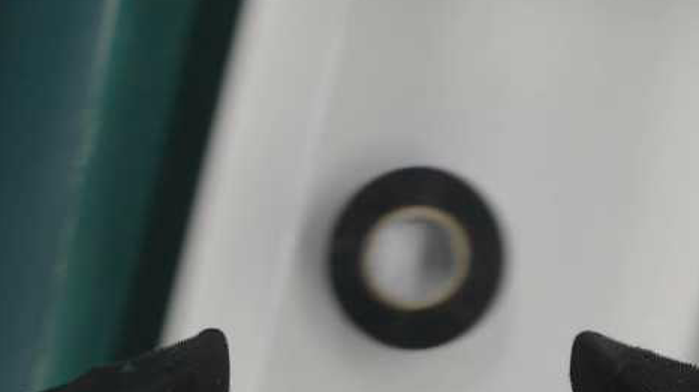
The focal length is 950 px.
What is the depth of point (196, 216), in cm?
33.8
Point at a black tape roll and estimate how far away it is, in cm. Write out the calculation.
Location: (430, 190)
Endpoints: (352, 321), (478, 195)
Span in the image = √((478 - 352)² + (321 - 195)²) = 178 px
Actual span ≈ 6.4 cm
Distance from the camera = focal length · actual span / span in the image = 950 · 6.4 / 178 = 34.2 cm
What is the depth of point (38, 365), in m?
0.385
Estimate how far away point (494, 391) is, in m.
0.358
